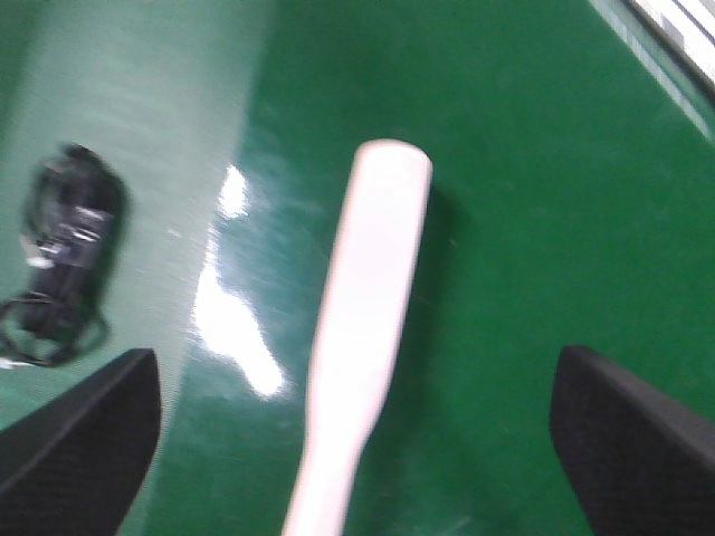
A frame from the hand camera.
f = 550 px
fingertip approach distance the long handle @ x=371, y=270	14.5 cm
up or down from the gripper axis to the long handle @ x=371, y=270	down
